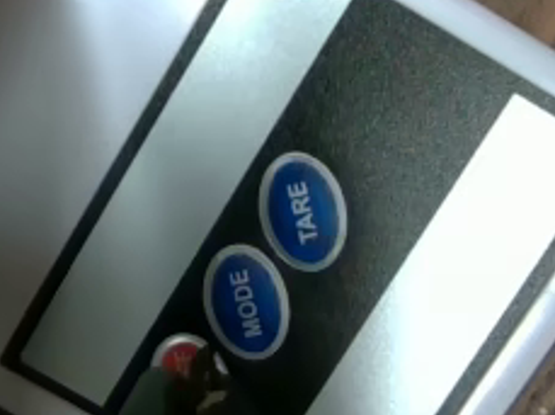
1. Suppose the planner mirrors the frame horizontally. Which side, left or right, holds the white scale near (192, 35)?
right
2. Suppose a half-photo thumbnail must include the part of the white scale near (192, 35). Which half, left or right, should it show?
left
